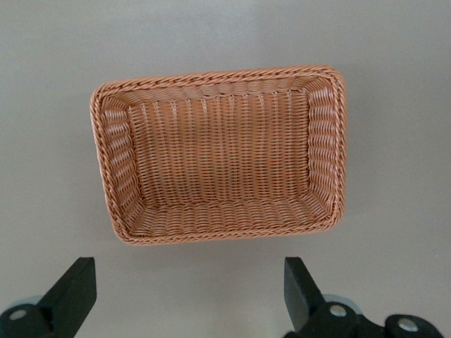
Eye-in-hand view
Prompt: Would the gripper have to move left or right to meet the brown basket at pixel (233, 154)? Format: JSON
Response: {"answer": "right"}

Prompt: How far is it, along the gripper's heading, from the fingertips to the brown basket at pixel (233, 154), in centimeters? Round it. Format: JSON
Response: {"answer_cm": 34}

